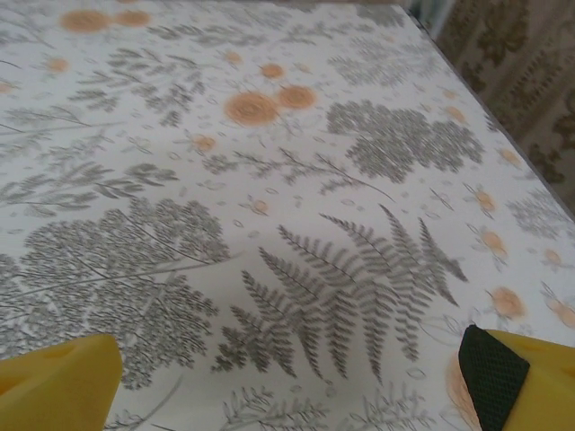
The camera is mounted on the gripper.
To center on the sheet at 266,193, the arm must translate left.
Depth-wise, along the approach, the sheet lies in front of the fingers by 5.8 inches.
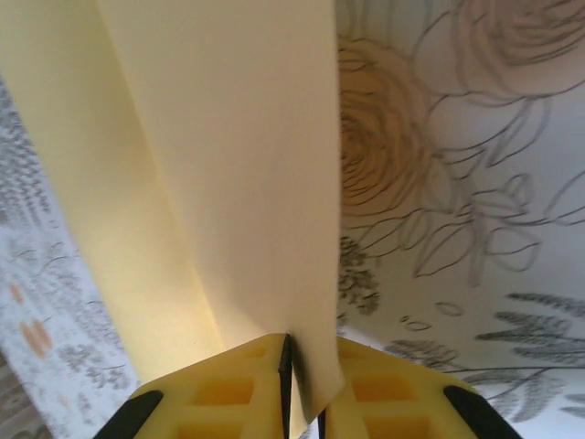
To center on the yellow paper sheet at 206,109, the arm must translate left.
Depth-wise, along the approach, the yellow paper sheet at 206,109 lies in front of the fingers by 1.5 inches.
